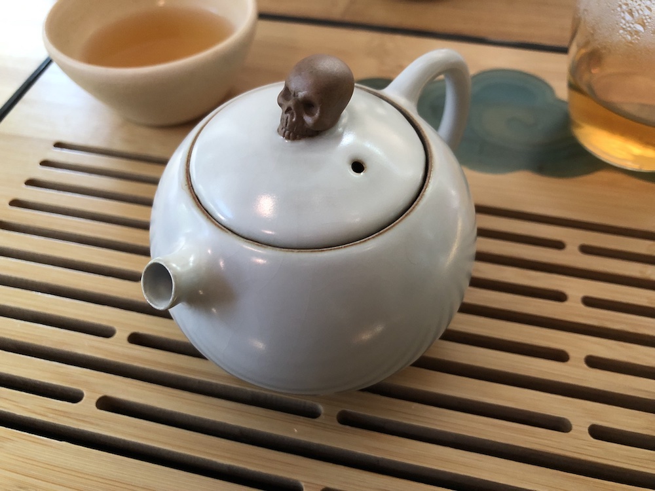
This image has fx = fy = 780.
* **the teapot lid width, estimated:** 0.065 m.
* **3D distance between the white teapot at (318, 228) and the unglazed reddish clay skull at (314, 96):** 0.035 m.
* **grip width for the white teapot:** 0.088 m.
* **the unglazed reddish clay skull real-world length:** 0.026 m.
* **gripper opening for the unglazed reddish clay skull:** 0.017 m.
